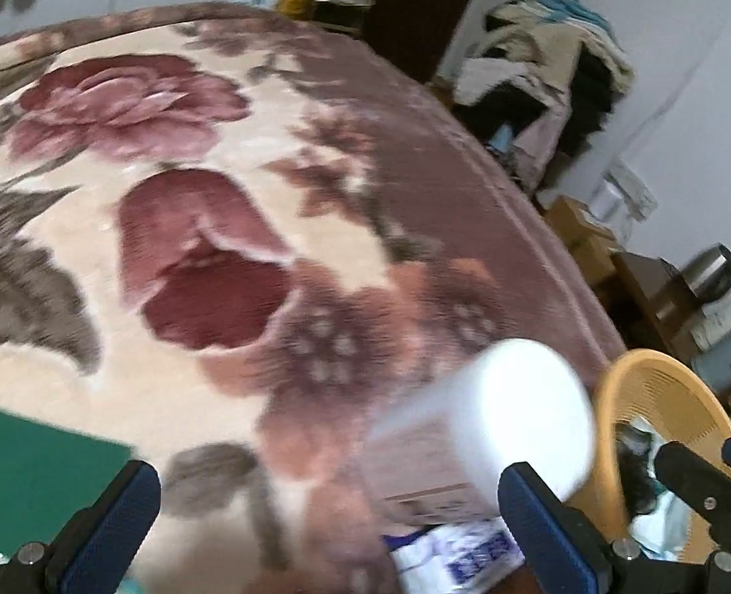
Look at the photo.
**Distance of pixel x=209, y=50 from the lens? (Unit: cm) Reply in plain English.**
In this image, the depth of pixel x=209, y=50 is roughly 69.3cm.

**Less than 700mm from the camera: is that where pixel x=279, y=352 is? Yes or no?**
Yes.

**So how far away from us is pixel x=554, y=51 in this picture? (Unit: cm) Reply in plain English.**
Pixel x=554, y=51 has a depth from the camera of 119.2cm.

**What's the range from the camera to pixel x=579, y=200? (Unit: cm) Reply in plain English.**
The z-distance from the camera to pixel x=579, y=200 is 150.3cm.

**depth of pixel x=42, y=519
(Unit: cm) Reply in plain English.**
The distance between the lens and pixel x=42, y=519 is 16.4cm.

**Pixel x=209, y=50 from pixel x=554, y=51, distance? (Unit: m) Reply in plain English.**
The estimated distance from pixel x=554, y=51 to pixel x=209, y=50 is 1.195m.

